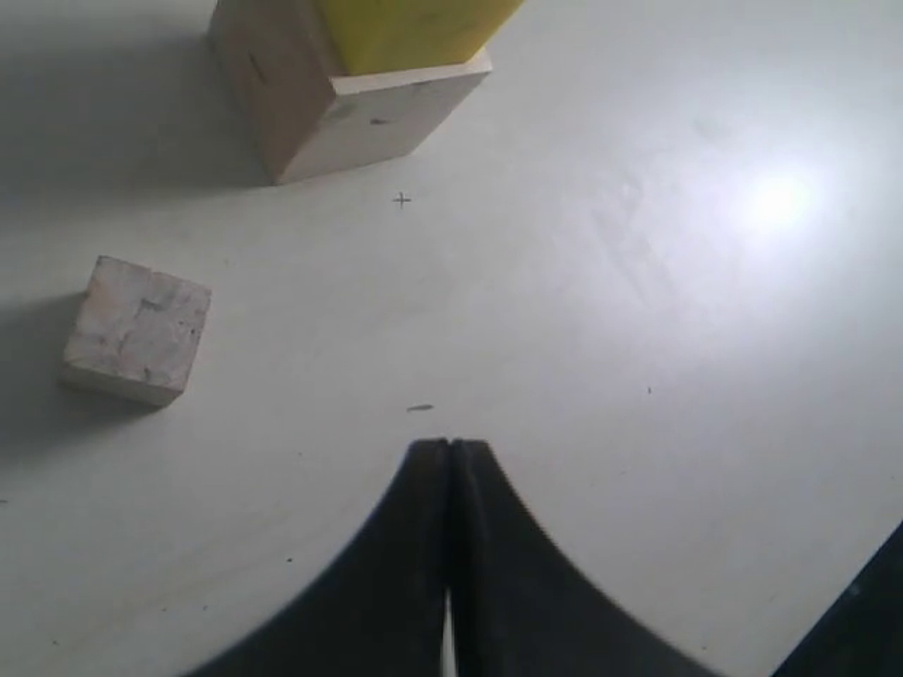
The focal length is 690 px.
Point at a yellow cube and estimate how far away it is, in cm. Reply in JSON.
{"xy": [381, 35], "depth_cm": 24.0}
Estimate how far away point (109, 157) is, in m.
0.286
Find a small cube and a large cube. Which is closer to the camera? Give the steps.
Small cube: at (138, 325), depth ≈ 23.6 cm
Large cube: at (320, 120), depth ≈ 27.0 cm
Comparison: 23.6 < 27.0
Closer: small cube
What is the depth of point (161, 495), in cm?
26.1
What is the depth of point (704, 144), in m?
0.491
